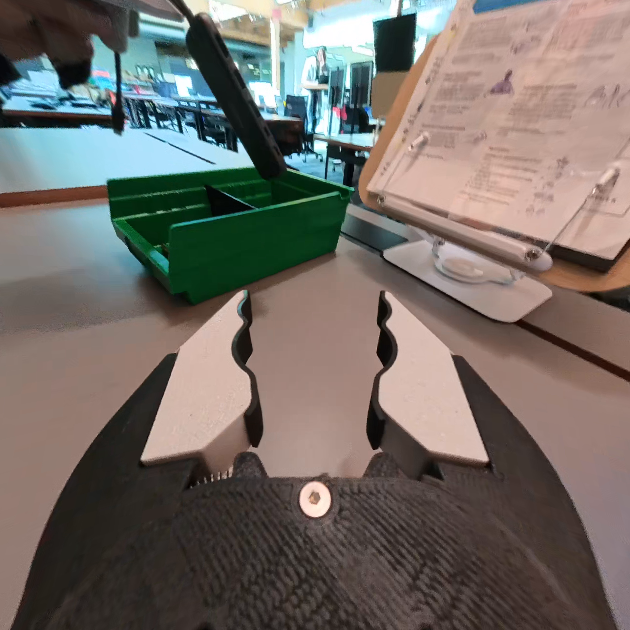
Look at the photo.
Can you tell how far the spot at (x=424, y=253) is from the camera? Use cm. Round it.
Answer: 48
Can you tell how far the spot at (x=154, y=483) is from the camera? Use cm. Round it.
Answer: 6
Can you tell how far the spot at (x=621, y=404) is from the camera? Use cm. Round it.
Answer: 25
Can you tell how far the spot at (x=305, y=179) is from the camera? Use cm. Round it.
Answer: 47
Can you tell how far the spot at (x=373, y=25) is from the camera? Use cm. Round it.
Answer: 148
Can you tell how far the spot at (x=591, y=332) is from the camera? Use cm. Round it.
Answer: 34
